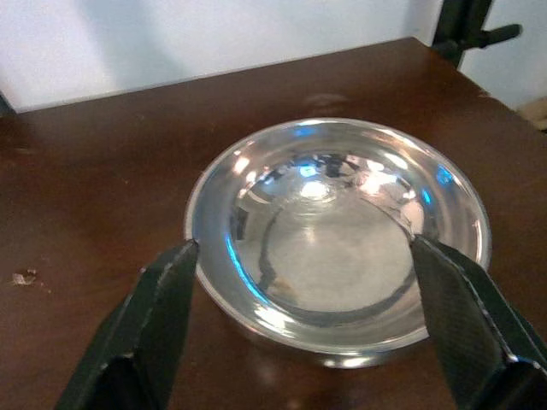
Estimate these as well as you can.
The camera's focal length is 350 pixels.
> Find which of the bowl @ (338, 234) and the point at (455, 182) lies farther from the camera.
The bowl @ (338, 234).
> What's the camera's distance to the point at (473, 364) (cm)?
Around 7.2 cm.
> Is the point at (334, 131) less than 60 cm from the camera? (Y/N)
Y.
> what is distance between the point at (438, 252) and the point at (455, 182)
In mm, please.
Around 132 mm.
